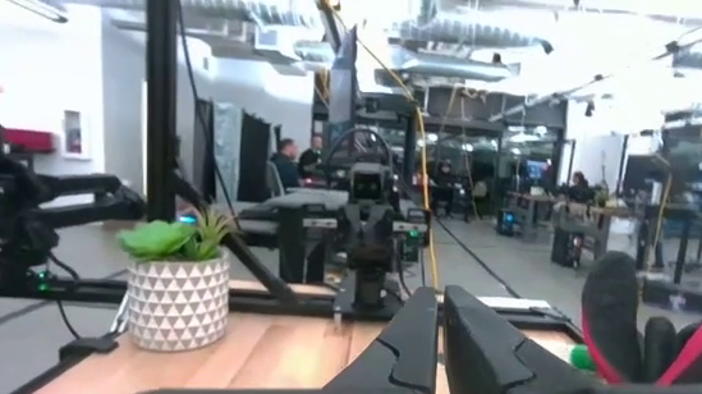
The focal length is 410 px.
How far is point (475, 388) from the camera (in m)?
0.075
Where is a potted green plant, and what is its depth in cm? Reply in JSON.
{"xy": [180, 264], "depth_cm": 54.4}
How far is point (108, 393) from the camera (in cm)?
45.6
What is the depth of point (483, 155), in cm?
613.4
